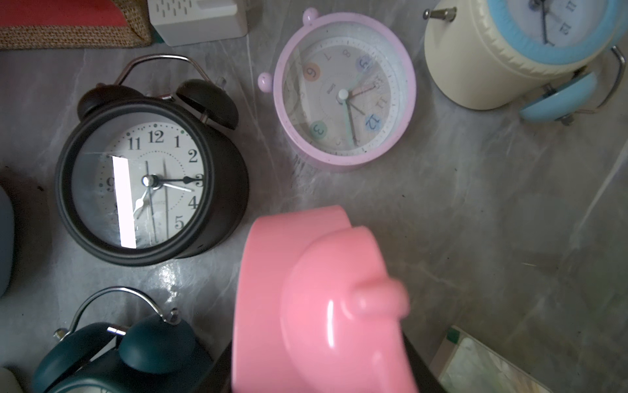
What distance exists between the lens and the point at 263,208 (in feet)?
0.522

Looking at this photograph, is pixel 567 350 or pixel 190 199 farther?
pixel 567 350

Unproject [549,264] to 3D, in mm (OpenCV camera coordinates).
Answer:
(179, 48, 165)

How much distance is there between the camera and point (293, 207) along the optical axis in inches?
6.29

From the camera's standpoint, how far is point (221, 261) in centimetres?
15.8

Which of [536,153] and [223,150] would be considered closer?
[223,150]

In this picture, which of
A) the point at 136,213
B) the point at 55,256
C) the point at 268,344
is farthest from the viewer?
the point at 55,256

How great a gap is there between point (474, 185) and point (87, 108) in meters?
0.249

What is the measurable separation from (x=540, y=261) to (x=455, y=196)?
0.080m

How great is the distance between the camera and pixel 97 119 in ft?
0.368

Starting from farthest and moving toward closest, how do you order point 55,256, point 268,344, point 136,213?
point 55,256 > point 136,213 > point 268,344

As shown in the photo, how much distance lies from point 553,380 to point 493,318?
0.210 feet

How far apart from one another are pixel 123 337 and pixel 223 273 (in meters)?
0.061

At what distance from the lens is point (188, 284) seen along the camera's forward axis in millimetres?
157

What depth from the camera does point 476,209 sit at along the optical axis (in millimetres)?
164

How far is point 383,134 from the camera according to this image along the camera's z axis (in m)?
0.134

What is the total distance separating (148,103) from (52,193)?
117 mm

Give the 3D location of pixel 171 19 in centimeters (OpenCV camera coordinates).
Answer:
(-9.2, -10.7, 14.3)

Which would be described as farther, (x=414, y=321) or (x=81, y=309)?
(x=414, y=321)

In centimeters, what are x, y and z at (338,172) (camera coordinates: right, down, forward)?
(1.9, -1.6, 15.7)

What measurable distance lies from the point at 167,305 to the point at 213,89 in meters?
0.142

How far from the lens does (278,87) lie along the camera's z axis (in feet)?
0.416

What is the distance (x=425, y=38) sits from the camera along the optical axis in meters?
0.158
